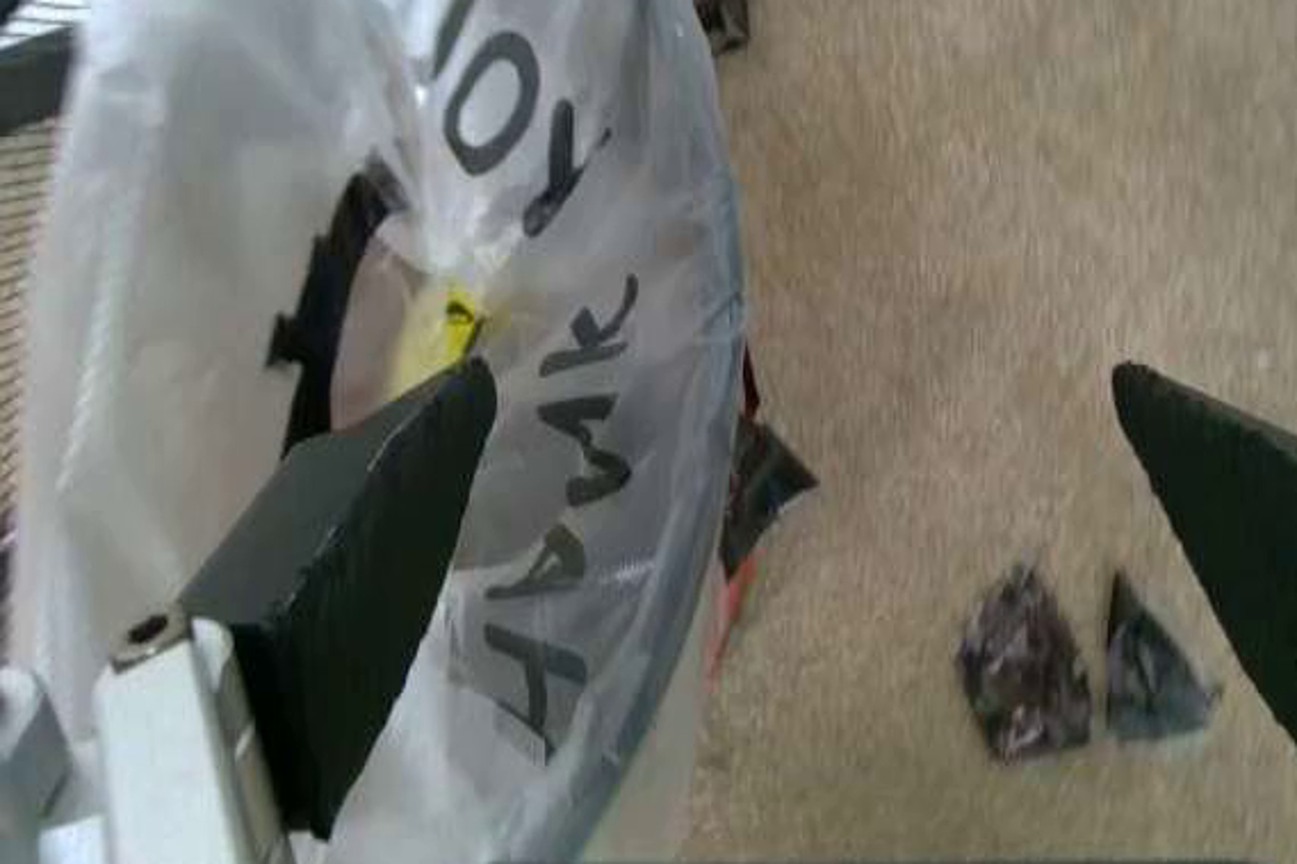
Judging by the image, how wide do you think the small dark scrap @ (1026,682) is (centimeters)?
5.5 cm

